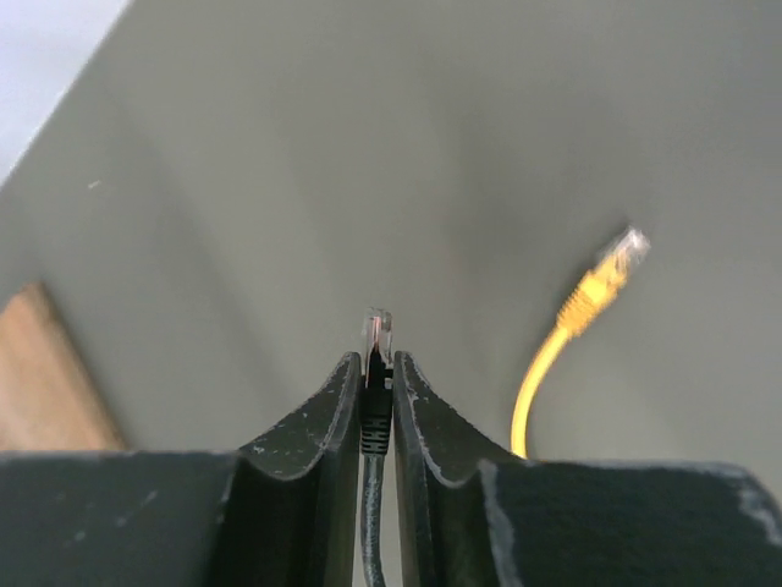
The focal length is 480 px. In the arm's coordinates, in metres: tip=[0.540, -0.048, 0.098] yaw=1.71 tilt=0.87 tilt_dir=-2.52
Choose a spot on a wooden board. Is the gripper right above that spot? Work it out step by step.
Wooden board: at (53, 410)
Going straight down, the gripper lands at: (462, 323)
Gap right in the image ≈ -0.330 m
Gap up in the image ≈ -0.099 m
Image right, in the arm's axes = (cos(yaw), sin(yaw)) = (cos(1.71), sin(1.71)) = (-0.139, 0.990)
Image up, in the arm's axes = (-sin(yaw), cos(yaw)) = (-0.990, -0.139)
Move = gap right · image right + gap up · image up = -0.330 · (-0.139, 0.990) + (-0.099) · (-0.990, -0.139) = (0.144, -0.313) m
New position = tip + move = (0.540, -0.048) + (0.144, -0.313) = (0.684, -0.361) m
Length of the move = √(0.144² + (-0.313)²) = 0.345 m
Lined up (within 0.02 m)? 0.345 ≥ 0.02, so no
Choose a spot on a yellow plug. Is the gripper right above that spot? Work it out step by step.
Yellow plug: at (599, 287)
Going straight down, the gripper lands at: (462, 323)
Gap right in the image ≈ 0.056 m
Gap up in the image ≈ 0.020 m
Image right, in the arm's axes = (cos(yaw), sin(yaw)) = (cos(1.71), sin(1.71)) = (-0.139, 0.990)
Image up, in the arm's axes = (-sin(yaw), cos(yaw)) = (-0.990, -0.139)
Move = gap right · image right + gap up · image up = 0.056 · (-0.139, 0.990) + 0.020 · (-0.990, -0.139) = (-0.028, 0.053) m
New position = tip + move = (0.540, -0.048) + (-0.028, 0.053) = (0.512, 0.005) m
Length of the move = √((-0.028)² + 0.053²) = 0.060 m
Lined up (within 0.02 m)? 0.060 ≥ 0.02, so no
